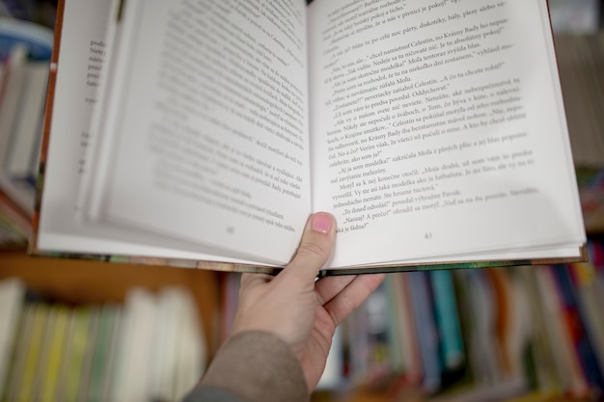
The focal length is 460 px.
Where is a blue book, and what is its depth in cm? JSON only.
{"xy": [425, 329], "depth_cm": 55.7}
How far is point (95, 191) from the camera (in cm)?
30.1
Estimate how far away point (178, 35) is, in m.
0.334
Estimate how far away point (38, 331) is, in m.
0.558
